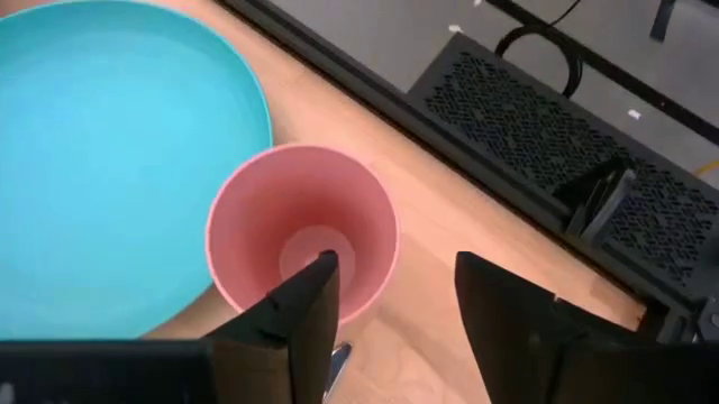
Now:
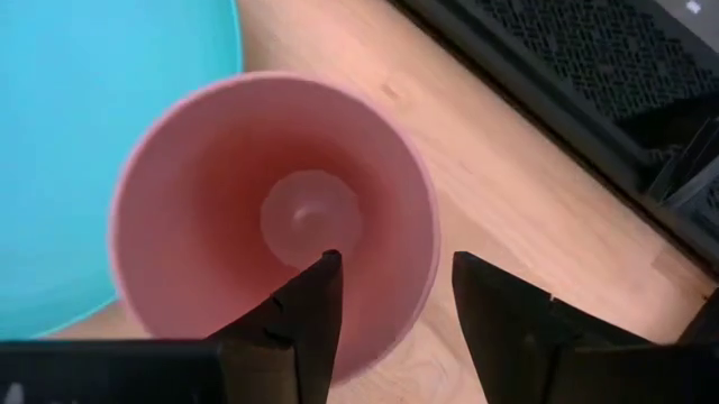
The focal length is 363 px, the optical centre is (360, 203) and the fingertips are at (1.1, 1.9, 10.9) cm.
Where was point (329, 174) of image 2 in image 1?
[330, 227]
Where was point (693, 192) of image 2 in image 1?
[600, 226]
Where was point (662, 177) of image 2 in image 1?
[576, 219]
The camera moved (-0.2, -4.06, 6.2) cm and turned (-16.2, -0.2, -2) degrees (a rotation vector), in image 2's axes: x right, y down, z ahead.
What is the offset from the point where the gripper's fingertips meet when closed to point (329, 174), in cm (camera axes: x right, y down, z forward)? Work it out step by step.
In image 1: (330, 227)
Lens distortion: small
With the camera's turn undone = (330, 227) rotated by (16.2, 0.2, 2) degrees = (332, 122)
Shift in y = 122 - 174 = -52 px
Pixels from centre = 122 - 203 = -81 px
Depth = (focal length * move down - pixels from centre * move ahead) / shift = (363 * (-4.06) - (-81) * 6.2) / (-52) = (-1473.78 - (-502.2)) / (-52) = -971.58 / (-52) = 18.7 cm
Right of the camera = (x - centre x) * depth / focal length = (329 - 360) * 18.7 / 363 = -1.6 cm
Down from the camera = (y - centre y) * depth / focal length = (174 - 203) * 18.7 / 363 = -1.5 cm
Offset = (right, down, depth) - fingertips = (-1.6, -1.5, 18.7) - (1.1, 1.9, 10.9) = (-2.7, -3.4, 7.8) cm
Would closing now pinch that exact spot? no
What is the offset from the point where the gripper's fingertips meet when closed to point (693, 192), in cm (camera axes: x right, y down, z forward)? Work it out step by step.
In image 1: (600, 226)
Lens distortion: small
With the camera's turn undone = (600, 226) rotated by (16.2, 0.2, 2) degrees = (607, 131)
Shift in x = 607 - 693 = -86 px
Pixels from centre = 607 - 360 = 247 px
Depth = (focal length * move right - pixels from centre * move ahead) / shift = (363 * (-0.2) - 247 * 6.2) / (-86) = (-72.6 - 1531.4) / (-86) = -1604 / (-86) = 18.7 cm
Right of the camera ≈ 17.4 cm
Down from the camera ≈ -0.6 cm
Offset = (right, down, depth) - fingertips = (17.4, -0.6, 18.7) - (1.1, 1.9, 10.9) = (16.3, -2.5, 7.8) cm
Would closing now pinch that exact spot? no
